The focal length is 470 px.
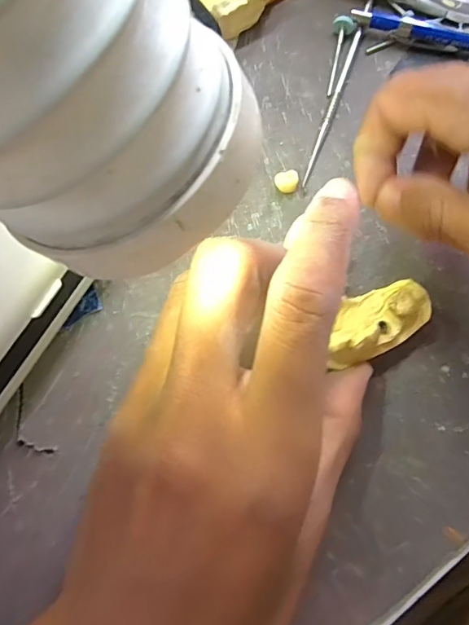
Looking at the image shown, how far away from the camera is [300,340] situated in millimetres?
113

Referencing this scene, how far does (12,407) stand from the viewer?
205 millimetres

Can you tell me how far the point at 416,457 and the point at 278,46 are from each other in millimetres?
210

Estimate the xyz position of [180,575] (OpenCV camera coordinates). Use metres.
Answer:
(-0.012, 0.060, 0.124)

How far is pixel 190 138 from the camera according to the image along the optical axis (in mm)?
84

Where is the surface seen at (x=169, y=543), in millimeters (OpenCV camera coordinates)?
(-14, 53, 123)

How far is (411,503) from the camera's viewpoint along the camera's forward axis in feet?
0.62

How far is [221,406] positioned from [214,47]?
0.271 feet

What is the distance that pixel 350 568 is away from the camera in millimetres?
188

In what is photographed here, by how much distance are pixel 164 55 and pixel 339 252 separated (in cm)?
6.7

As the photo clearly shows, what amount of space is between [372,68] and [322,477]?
19.9cm

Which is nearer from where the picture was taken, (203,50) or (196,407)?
(203,50)

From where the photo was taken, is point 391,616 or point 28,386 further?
point 28,386

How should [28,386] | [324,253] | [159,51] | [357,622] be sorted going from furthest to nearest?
[28,386], [357,622], [324,253], [159,51]

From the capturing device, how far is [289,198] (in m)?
0.22

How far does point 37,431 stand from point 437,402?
6.33 inches

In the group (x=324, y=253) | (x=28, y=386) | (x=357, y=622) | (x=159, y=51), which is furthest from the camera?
(x=28, y=386)

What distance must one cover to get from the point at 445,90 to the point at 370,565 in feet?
0.56

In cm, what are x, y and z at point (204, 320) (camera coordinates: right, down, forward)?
(-0.7, 0.1, 12.2)

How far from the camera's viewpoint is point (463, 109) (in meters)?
0.12

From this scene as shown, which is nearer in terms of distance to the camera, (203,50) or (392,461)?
(203,50)

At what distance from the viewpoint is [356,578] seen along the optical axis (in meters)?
0.19

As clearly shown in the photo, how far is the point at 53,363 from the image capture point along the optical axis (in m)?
0.21
